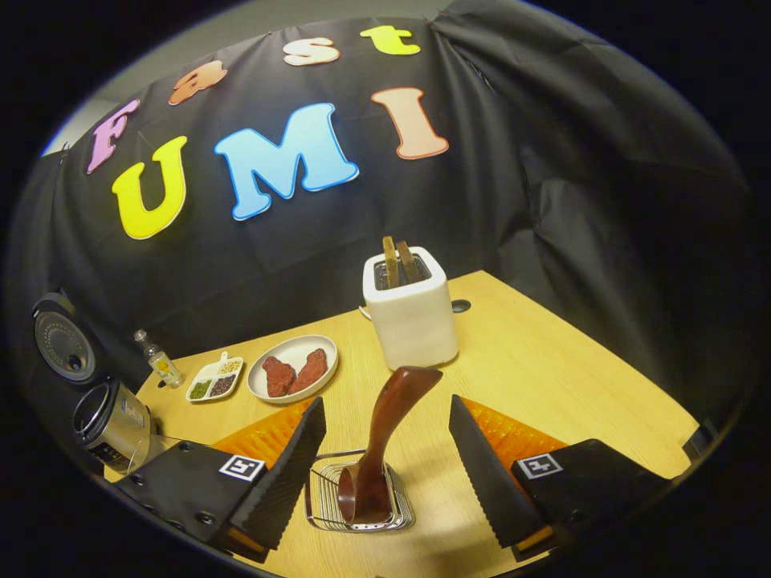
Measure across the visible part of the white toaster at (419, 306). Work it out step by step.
Real span ≈ 11.3 cm
Edge pixels: (370, 316), (450, 301)
Apparent span = √((450 - 370)² + (316 - 301)²) = 81 px
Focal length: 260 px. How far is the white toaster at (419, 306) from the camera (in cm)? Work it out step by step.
Distance from the camera = focal length · real span / apparent span = 260 · 11.3 / 81 = 36.3 cm
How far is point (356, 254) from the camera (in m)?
0.681
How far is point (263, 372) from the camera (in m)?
0.468
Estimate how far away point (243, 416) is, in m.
0.363
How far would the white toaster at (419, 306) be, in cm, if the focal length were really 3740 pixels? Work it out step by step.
Distance from the camera = focal length · real span / apparent span = 3740 · 11.3 / 81 = 521.8 cm
